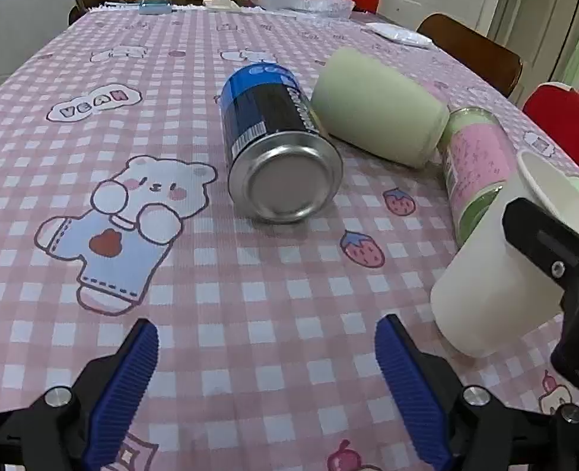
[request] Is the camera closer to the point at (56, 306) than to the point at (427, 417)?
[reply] nope
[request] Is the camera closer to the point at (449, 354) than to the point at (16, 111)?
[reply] yep
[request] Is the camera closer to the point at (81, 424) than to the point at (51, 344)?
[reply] yep
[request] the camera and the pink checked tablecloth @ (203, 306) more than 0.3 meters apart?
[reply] nope
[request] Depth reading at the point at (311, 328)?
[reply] 0.179 meters
